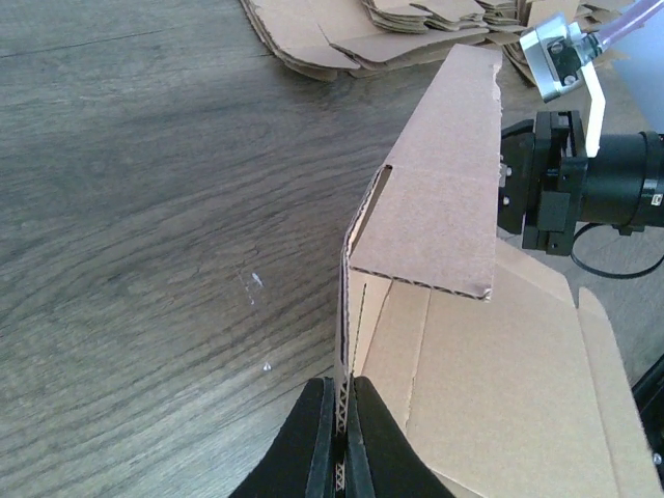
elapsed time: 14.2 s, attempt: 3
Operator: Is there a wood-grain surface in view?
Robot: Yes, there is.
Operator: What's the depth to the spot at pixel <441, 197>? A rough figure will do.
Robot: 122 millimeters.
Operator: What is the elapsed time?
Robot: The elapsed time is 14.2 s.
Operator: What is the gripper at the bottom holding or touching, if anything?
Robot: It is gripping the edge of a piece of cardboard.
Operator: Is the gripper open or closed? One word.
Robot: Closed
